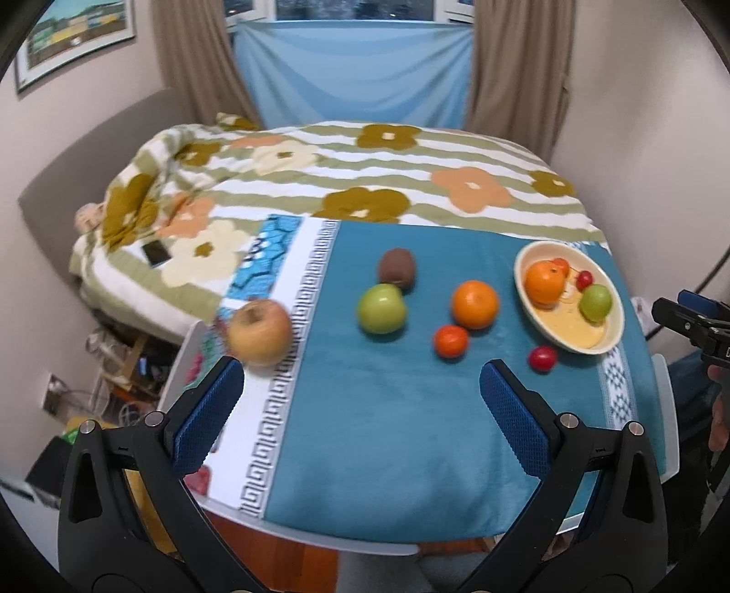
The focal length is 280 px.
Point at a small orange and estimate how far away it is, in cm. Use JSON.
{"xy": [451, 341], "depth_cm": 27.9}
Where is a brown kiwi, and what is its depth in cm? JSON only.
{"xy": [397, 268], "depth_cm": 34.1}
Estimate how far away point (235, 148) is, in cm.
101.4
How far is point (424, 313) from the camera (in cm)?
33.7
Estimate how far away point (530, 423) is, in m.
0.066
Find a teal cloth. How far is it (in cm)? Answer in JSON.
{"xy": [388, 434], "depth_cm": 24.5}
